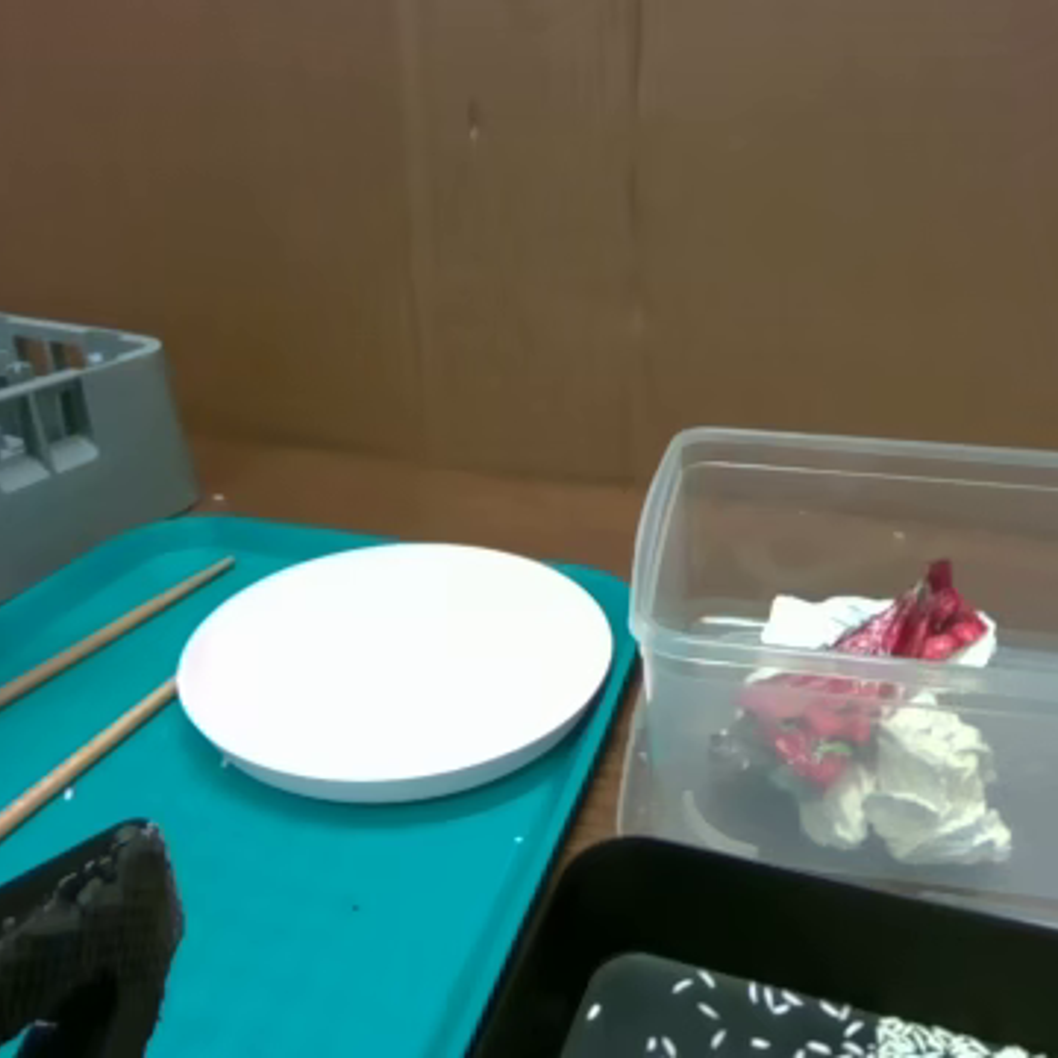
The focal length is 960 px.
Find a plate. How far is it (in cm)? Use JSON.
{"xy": [395, 665], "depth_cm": 43.4}
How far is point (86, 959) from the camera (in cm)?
8.0
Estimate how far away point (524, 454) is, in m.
0.66
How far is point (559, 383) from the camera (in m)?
0.63
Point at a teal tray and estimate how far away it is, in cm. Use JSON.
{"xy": [357, 900], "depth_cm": 31.9}
